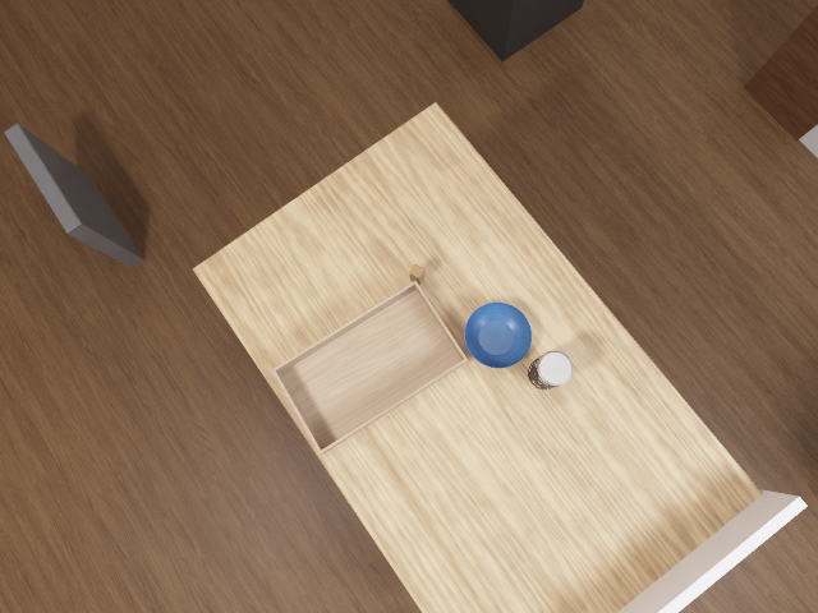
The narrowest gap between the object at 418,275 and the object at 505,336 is 0.13 m.
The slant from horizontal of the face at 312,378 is 0 degrees.
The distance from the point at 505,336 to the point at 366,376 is 0.30 m.
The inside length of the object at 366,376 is 0.33 m.
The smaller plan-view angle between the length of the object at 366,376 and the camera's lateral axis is 32 degrees.
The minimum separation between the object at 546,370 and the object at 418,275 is 0.29 m.
